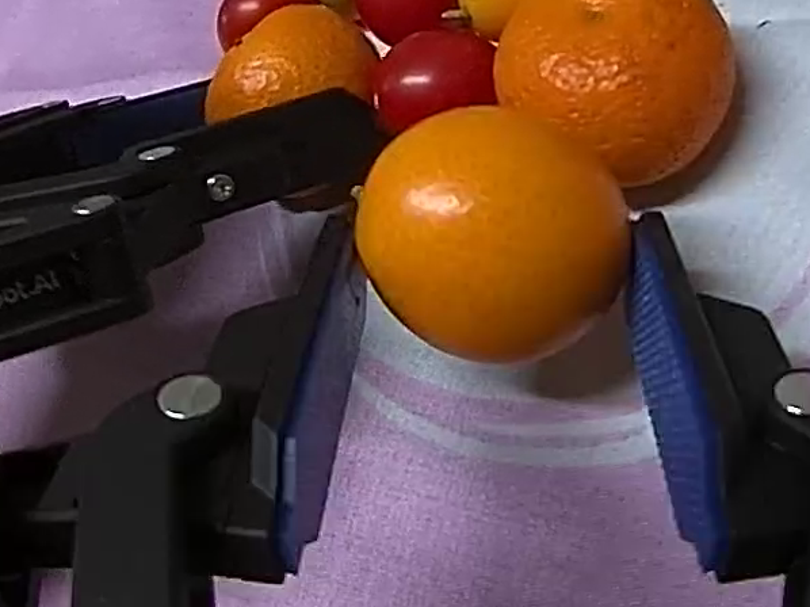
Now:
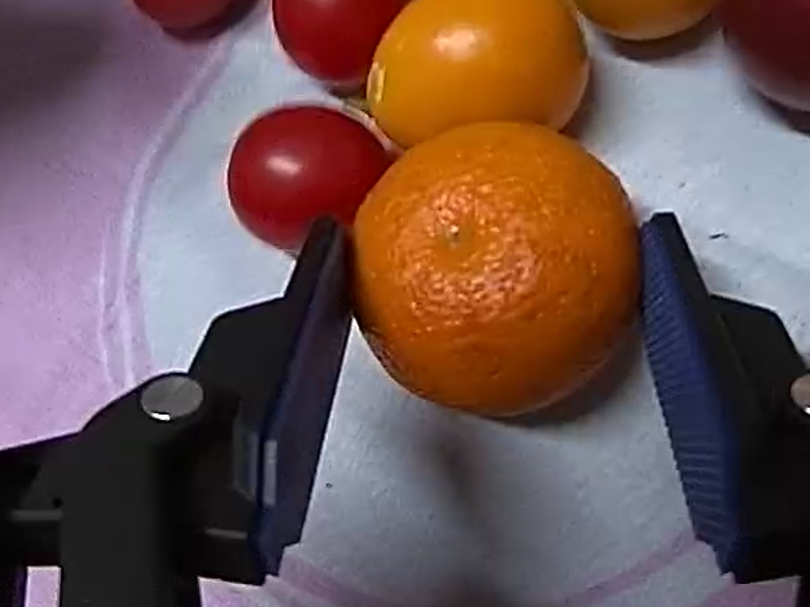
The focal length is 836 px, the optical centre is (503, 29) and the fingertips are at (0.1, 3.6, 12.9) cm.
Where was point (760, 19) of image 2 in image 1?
out of view
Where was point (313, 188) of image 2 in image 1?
[443, 87]
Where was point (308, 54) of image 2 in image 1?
[397, 23]
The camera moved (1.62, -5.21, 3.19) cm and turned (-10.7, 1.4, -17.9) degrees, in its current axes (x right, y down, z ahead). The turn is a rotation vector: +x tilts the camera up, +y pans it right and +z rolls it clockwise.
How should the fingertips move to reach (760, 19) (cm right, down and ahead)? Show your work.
In image 1: out of view, so can't triangulate
Estimated depth ≈ 13.2 cm
Right of the camera = (x − centre x) × depth ÷ focal length = (760 − 503) × 13.2 ÷ 836 = 4.1 cm
Down from the camera = (y − centre y) × depth ÷ focal length = (19 − 29) × 13.2 ÷ 836 = -0.2 cm
Offset = (right, down, depth) − fingertips = (4.1, -0.2, 13.2) − (0.1, 3.6, 12.9) = (4.0, -3.8, 0.3) cm
Would the fingertips close on that exact spot? no
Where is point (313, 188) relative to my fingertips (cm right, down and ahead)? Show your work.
In image 1: (443, 87)
Lens distortion: small
Corrected for the turn = (443, 87) rotated by (10.7, -1.4, 17.9) degrees = (432, -92)
Shift in y = -92 − 188 = -280 px
Pixels from centre = -92 − 29 = -121 px
Depth = (focal length × move down − pixels from centre × move ahead) ÷ shift = (836 × (-5.21) − (-121) × 3.19) ÷ (-280) = (-4355.56 − (-385.99)) ÷ (-280) = -3969.57 ÷ (-280) = 14.2 cm
Right of the camera = (x − centre x) × depth ÷ focal length = (313 − 503) × 14.2 ÷ 836 = -3.2 cm
Down from the camera = (y − centre y) × depth ÷ focal length = (188 − 29) × 14.2 ÷ 836 = 2.7 cm
Offset = (right, down, depth) − fingertips = (-3.2, 2.7, 14.2) − (0.1, 3.6, 12.9) = (-3.3, -0.9, 1.3) cm
Would the fingertips close on that exact spot? maybe
